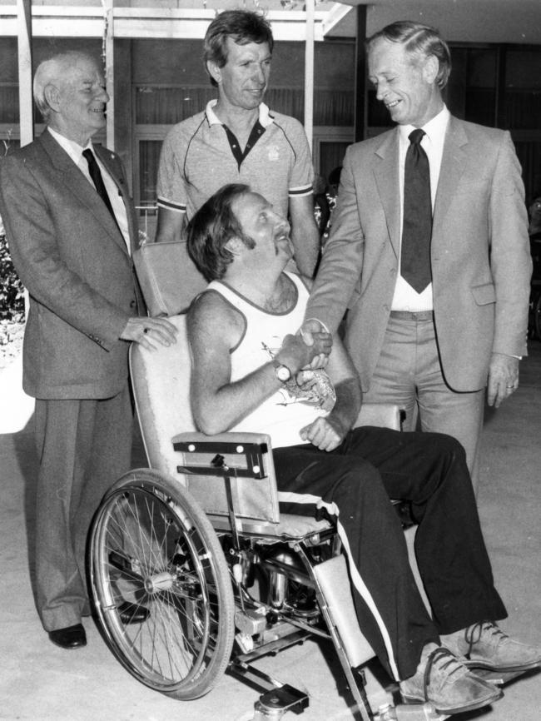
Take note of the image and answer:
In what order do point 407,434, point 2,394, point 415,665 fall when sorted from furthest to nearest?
point 2,394 > point 407,434 > point 415,665

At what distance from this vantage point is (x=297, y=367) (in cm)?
241

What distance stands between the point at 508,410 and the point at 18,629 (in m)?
3.98

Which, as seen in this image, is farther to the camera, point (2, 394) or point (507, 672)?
point (2, 394)

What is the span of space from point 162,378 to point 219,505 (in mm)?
356

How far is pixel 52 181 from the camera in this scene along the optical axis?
2695 millimetres

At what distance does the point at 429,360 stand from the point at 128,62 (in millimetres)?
8331

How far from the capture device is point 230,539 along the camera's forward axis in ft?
7.95

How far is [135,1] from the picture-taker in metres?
10.0

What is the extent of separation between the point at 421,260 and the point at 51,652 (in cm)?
148

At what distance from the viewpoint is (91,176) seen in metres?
2.84

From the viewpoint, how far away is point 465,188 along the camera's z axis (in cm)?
264

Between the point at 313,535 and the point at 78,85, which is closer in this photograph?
the point at 313,535

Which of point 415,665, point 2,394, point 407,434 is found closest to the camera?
point 415,665

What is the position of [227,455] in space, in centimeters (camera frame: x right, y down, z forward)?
(-10, 22, 229)

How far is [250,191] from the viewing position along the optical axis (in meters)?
2.55

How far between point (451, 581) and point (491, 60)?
10.6 m

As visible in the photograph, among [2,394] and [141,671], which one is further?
[2,394]

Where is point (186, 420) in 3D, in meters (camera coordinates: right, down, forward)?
(-0.21, 0.15, 2.52)

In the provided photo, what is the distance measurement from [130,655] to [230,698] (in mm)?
274

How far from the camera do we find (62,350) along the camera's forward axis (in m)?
2.75

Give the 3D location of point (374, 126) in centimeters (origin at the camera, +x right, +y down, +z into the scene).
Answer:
(119, -267, 1144)

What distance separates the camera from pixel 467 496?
2453mm
